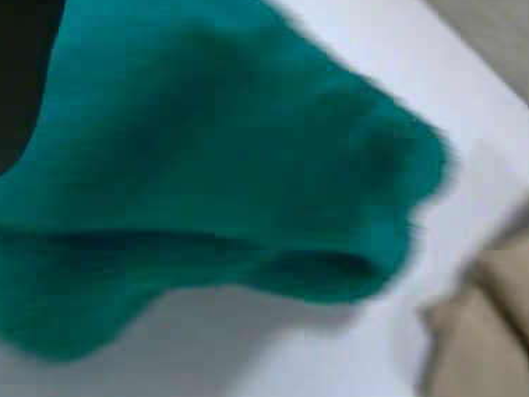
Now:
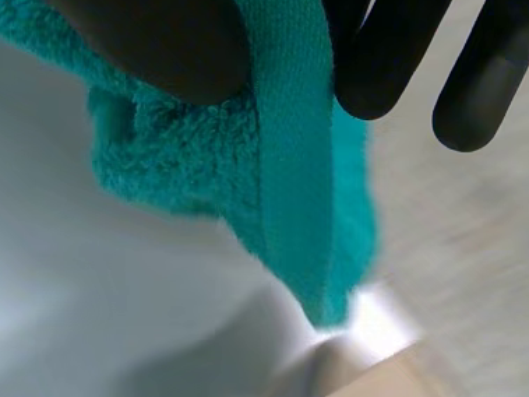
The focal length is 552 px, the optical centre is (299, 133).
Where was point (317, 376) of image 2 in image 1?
out of view
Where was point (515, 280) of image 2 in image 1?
out of view
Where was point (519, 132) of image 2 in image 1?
out of view
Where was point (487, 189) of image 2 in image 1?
out of view
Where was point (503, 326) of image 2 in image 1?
out of view
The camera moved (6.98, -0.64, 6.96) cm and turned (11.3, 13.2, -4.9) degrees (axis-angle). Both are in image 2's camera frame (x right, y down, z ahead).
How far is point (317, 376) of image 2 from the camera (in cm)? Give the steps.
Match in image 1: out of view, so can't triangulate
Depth ≈ 34.6 cm
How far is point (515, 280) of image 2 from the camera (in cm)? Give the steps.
Match in image 1: out of view, so can't triangulate
Depth ≈ 55.6 cm
